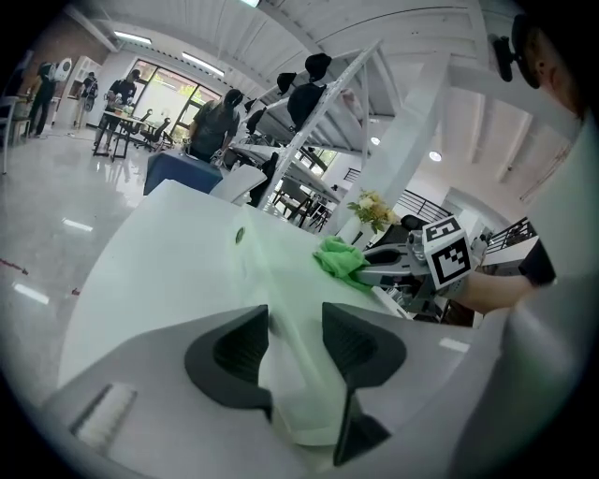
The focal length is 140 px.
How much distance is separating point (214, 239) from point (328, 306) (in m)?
0.217

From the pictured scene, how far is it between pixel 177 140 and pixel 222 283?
5530mm

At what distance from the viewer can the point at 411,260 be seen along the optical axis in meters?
0.180

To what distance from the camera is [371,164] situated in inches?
28.94

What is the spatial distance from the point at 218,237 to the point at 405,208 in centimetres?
709.3

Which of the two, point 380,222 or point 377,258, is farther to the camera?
point 380,222

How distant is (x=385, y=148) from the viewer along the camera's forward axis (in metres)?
0.683

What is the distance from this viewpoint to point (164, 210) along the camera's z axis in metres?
0.197

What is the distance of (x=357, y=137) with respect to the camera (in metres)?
0.787

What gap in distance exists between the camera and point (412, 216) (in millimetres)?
1279

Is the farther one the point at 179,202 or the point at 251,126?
the point at 251,126

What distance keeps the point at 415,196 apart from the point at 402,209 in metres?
0.804

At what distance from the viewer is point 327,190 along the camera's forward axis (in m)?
0.819

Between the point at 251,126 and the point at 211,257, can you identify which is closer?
the point at 211,257

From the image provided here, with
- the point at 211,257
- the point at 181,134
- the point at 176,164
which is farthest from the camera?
the point at 181,134

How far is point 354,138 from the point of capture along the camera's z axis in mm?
831

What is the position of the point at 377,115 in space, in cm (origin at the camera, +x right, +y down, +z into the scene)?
(71.3, -103.7, 88.1)

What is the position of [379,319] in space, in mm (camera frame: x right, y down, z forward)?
(45, 44, 61)

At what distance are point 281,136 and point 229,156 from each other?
1.079 m

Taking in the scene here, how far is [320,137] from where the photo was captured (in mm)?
1111

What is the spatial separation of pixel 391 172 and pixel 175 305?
36.93 inches

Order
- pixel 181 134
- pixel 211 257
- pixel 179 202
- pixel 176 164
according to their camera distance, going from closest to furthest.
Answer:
1. pixel 211 257
2. pixel 179 202
3. pixel 176 164
4. pixel 181 134

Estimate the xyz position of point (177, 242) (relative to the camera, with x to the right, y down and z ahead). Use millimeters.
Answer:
(-166, 10, 166)
